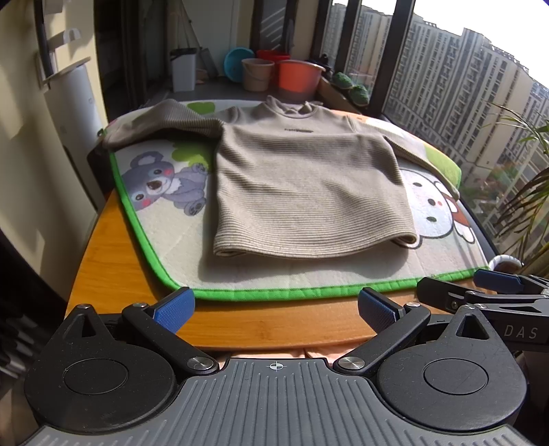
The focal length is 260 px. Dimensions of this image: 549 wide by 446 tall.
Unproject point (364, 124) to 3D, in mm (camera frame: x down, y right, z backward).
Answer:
(-238, 203, -535)

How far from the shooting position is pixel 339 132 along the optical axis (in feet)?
1.614

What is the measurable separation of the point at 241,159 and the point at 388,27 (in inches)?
60.74

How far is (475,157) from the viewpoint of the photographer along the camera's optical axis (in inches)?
33.38

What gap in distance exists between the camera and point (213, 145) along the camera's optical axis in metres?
0.418

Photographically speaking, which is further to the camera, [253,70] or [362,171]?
[253,70]

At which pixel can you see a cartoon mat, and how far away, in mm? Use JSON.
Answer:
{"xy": [165, 247], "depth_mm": 272}

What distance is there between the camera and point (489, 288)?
181mm

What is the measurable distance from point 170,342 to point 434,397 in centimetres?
7.4

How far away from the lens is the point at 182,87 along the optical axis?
186.2 centimetres

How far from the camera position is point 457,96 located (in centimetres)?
85.2

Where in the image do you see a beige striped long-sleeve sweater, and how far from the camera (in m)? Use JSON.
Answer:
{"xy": [302, 192], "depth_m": 0.353}

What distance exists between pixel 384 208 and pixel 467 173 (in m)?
0.954

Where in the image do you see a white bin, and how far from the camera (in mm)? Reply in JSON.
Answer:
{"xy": [184, 69], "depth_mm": 1736}

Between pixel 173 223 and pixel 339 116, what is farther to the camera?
pixel 339 116

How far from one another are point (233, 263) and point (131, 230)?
139mm

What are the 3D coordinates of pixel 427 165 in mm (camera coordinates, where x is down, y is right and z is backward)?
(-133, 320, -468)

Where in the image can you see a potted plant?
[525, 206]

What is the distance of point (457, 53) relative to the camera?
0.748 meters

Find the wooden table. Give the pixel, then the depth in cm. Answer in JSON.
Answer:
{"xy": [113, 271], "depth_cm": 24.5}

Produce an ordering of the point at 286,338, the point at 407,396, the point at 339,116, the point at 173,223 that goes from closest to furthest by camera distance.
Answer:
the point at 407,396
the point at 286,338
the point at 173,223
the point at 339,116

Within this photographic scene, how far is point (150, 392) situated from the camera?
0.045 m
